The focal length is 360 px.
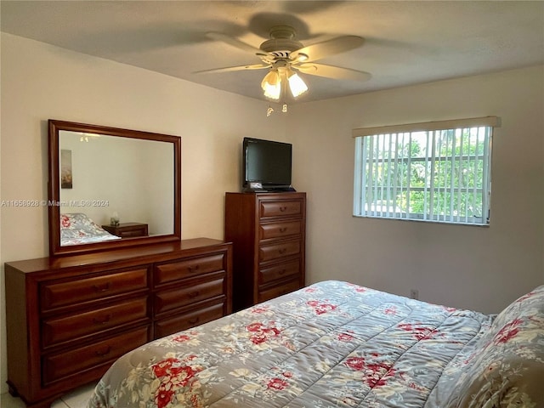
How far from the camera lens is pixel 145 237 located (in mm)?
3182

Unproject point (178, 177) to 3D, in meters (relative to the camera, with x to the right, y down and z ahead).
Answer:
(-0.89, -0.25, 3.40)

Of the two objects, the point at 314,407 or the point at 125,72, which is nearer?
the point at 314,407

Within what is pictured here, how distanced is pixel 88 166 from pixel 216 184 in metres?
1.33

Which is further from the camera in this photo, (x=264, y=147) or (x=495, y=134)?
(x=264, y=147)

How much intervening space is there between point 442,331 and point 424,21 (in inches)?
69.3

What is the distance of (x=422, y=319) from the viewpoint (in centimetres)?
205

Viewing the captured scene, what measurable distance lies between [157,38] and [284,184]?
2199 mm

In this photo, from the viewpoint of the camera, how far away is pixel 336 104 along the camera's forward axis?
409 cm

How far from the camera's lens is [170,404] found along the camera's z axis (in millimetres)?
1333

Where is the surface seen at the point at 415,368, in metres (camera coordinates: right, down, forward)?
(0.60, 0.68, 1.48)

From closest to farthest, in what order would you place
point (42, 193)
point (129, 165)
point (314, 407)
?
point (314, 407), point (42, 193), point (129, 165)

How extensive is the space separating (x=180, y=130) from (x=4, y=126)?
141 centimetres

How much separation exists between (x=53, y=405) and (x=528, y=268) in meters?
3.71

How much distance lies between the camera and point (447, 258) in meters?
3.38

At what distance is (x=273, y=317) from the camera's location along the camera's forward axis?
6.72 ft

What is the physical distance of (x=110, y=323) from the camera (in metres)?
2.50

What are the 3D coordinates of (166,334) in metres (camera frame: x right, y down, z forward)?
(-0.84, 1.04, 2.83)

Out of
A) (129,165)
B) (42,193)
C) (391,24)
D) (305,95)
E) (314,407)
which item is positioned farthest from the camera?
(305,95)

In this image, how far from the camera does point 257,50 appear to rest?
2.13m

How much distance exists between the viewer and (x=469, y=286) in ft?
10.7

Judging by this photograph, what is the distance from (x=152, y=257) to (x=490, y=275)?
2893mm
